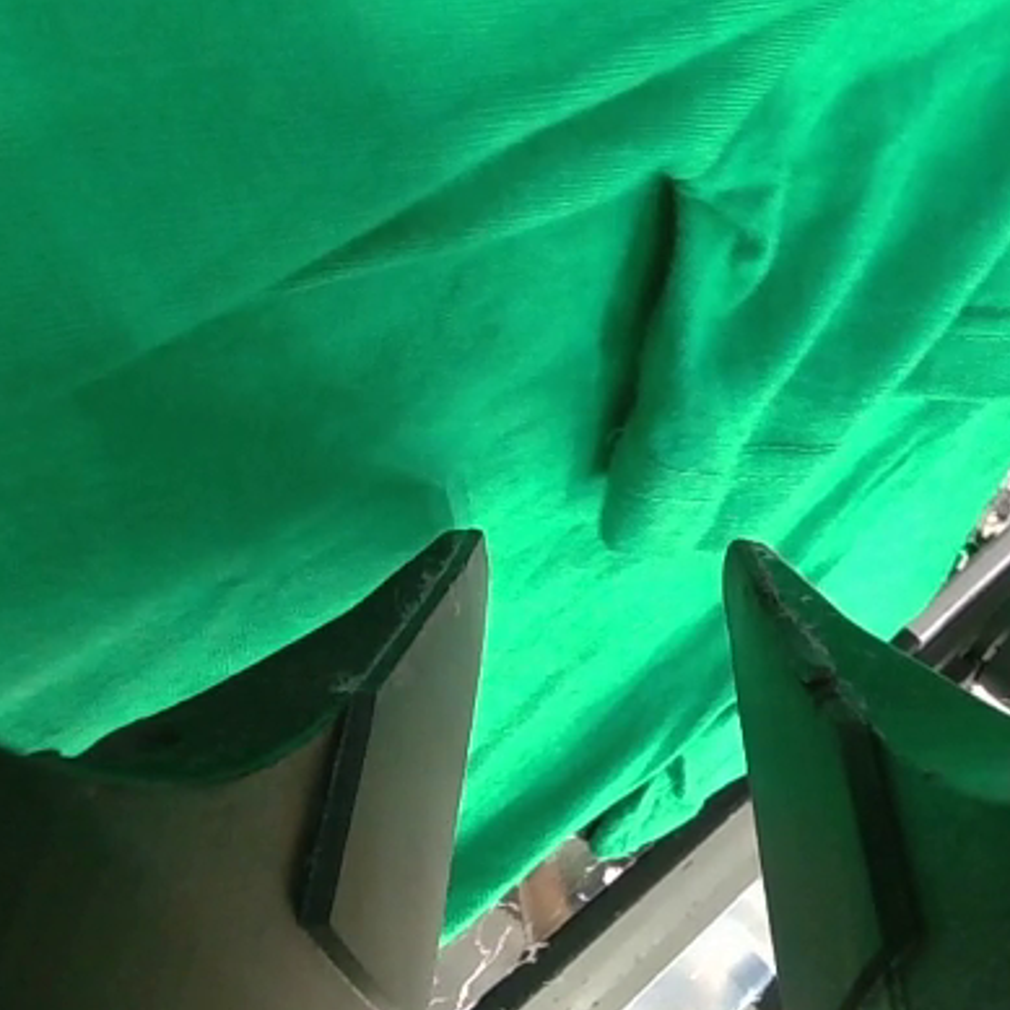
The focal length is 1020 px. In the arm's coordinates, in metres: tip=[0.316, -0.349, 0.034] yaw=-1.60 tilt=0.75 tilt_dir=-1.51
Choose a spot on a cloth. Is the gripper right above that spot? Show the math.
Cloth: at (608, 180)
Spot straight below the gripper: (530, 490)
Offset right in the picture ≈ 0.010 m
Offset up in the picture ≈ 0.054 m
Picture right, in the arm's axes = (cos(yaw), sin(yaw)) = (cos(-1.60), sin(-1.60)) = (-0.029, -1.000)
Picture up, in the arm's axes = (-sin(yaw), cos(yaw)) = (1.000, -0.029)
Move = offset right * picture right + offset up * picture up = 0.010 * (-0.029, -1.000) + 0.054 * (1.000, -0.029) = (0.054, -0.012) m
Goal = tip + move = (0.316, -0.349) + (0.054, -0.012) = (0.370, -0.361) m
Distance to move = sqrt(0.054^2 + (-0.012)^2) = 0.055 m
Lined up (within 0.02 m)? 0.055 >= 0.02, so no
